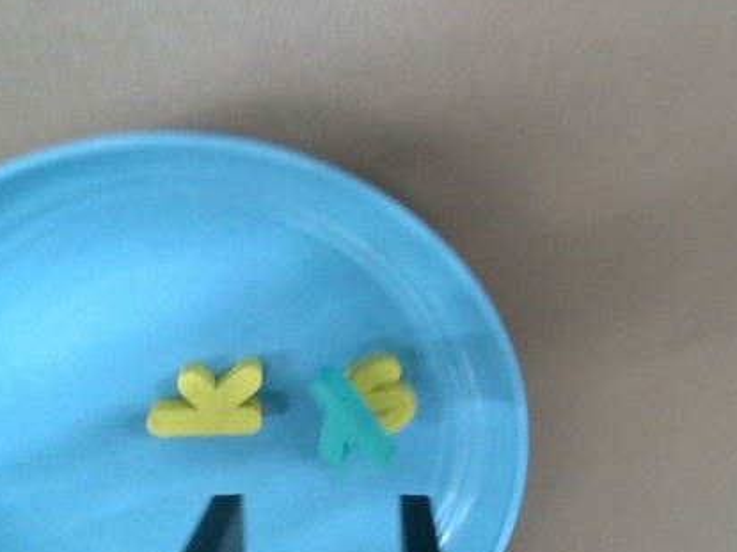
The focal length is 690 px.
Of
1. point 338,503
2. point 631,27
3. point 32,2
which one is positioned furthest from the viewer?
point 338,503

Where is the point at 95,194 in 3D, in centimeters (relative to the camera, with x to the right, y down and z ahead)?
(-7.0, -2.1, 17.5)

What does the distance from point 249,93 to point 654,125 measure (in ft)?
0.391

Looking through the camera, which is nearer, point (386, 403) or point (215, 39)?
point (215, 39)

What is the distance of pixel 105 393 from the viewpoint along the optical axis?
0.648 feet

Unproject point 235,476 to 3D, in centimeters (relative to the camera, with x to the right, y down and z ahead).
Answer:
(-4.1, 6.2, 21.1)

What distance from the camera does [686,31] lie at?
0.199 m

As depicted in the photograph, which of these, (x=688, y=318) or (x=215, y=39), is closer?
(x=215, y=39)

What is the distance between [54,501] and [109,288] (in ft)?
0.229

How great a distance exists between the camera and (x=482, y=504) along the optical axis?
0.700 ft

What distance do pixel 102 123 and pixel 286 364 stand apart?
84 millimetres

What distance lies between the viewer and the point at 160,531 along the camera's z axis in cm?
21.3

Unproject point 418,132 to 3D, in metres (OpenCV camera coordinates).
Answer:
(0.014, -0.041, 0.196)

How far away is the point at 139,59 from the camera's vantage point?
18.0cm

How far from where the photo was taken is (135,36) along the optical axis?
0.584 ft

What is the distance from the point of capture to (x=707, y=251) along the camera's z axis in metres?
0.220

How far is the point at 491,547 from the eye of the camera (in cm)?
21.4

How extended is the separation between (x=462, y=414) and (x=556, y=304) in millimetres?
46

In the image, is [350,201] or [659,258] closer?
[350,201]

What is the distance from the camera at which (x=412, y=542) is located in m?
0.136

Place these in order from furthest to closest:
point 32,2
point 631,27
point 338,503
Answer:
point 338,503 > point 631,27 > point 32,2

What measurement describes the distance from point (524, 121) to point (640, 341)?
84mm

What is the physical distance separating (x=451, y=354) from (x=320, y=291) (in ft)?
0.139
